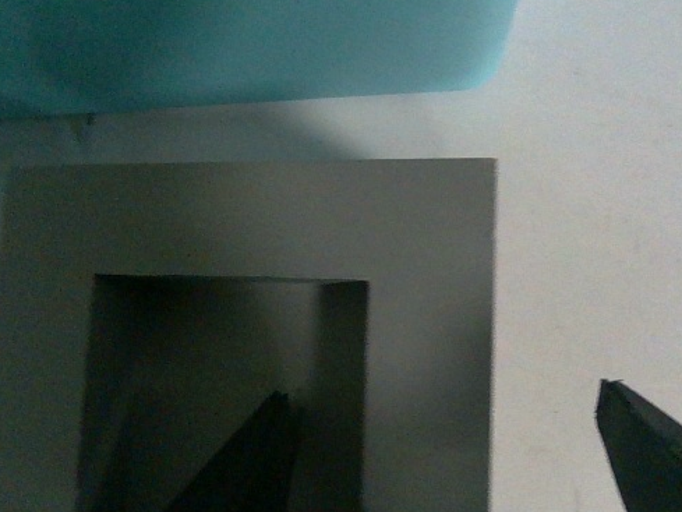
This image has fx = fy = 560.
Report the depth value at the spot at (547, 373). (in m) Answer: Relative to the camera, the spot at (547, 373) sits at a depth of 0.163 meters.
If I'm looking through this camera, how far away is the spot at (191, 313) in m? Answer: The estimated depth of the spot at (191, 313) from the camera is 0.108 meters.
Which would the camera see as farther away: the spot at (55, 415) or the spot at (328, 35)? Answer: Of the spot at (55, 415) and the spot at (328, 35), the one farther from the camera is the spot at (328, 35).
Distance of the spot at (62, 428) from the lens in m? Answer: The spot at (62, 428) appears at a camera distance of 0.094 meters.
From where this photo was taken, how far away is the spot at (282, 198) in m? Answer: The camera is separated from the spot at (282, 198) by 0.095 meters.
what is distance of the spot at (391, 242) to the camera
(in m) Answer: The distance from the camera to the spot at (391, 242) is 0.091 meters.
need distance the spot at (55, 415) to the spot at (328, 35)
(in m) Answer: The straight-line distance between the spot at (55, 415) and the spot at (328, 35) is 0.104 meters.
